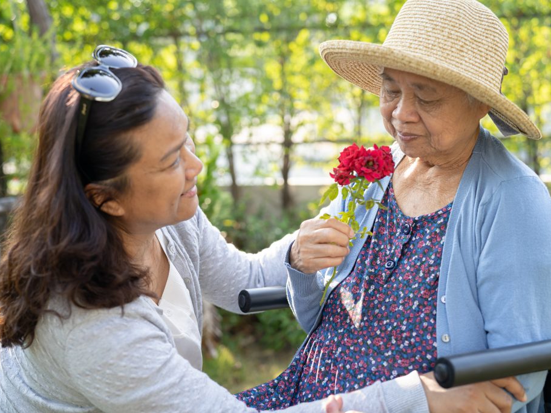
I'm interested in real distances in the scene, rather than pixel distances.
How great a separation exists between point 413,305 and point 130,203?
0.85m

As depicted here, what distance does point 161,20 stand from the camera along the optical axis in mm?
5085

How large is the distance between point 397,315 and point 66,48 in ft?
12.5

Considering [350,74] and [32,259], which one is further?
[350,74]

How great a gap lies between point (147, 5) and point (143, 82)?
138 inches

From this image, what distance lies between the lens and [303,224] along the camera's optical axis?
7.05ft

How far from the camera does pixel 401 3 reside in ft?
15.2

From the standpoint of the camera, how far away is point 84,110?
169 centimetres

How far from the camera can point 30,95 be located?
13.7ft

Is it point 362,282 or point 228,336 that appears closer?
point 362,282

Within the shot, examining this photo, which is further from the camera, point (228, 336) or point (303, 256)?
point (228, 336)

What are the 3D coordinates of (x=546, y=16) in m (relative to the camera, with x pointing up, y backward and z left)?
(1.25, -4.58, -1.79)

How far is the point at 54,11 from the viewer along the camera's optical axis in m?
5.05

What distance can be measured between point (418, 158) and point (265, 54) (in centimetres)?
304

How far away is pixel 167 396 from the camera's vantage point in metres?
1.69

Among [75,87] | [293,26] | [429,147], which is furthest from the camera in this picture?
[293,26]

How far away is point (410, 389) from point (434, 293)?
0.30 meters

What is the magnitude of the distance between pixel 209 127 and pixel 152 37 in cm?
78

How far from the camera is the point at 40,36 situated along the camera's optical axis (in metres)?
4.63

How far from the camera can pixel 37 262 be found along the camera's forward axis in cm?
171

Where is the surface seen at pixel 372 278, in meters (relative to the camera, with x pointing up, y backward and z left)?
(-0.22, -2.14, -0.30)

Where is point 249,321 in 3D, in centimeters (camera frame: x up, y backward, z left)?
(-83, -503, 19)

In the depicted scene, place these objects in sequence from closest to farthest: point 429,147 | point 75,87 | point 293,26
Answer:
1. point 75,87
2. point 429,147
3. point 293,26
